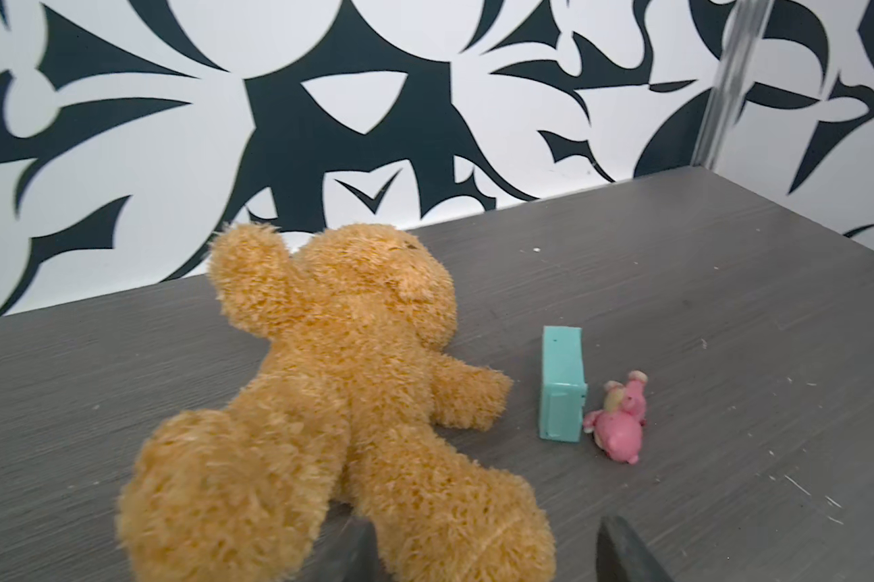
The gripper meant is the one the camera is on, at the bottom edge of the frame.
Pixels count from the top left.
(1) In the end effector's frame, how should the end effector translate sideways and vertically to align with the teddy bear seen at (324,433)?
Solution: left: 0.074 metres, down: 0.068 metres
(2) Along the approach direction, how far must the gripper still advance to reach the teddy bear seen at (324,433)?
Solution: 0.104 metres
